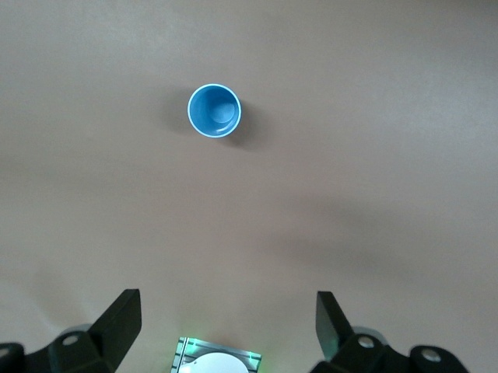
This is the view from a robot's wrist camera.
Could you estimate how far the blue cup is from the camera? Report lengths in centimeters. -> 54.5
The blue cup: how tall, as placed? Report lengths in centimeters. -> 8.3
